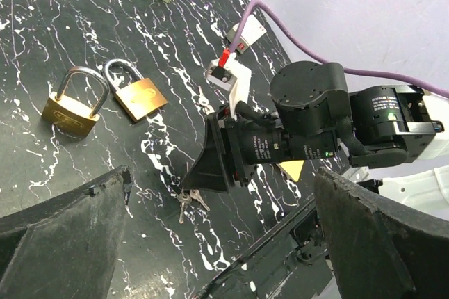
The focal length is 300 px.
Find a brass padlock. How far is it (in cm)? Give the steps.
Position in the image: (141, 99)
Edge pixels: (110, 59), (151, 112)
Size in the image = sqrt((151 - 110)**2 + (112 - 59)**2) = 67 px
Physical size ~ 10.2 cm
Distance = focal length * physical size / size in the image = 300 * 10.2 / 67 = 45.7 cm
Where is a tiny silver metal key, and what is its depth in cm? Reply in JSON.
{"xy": [184, 199], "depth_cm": 43.3}
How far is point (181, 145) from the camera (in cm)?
47.2
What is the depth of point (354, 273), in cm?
10.2
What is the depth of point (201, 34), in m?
0.627
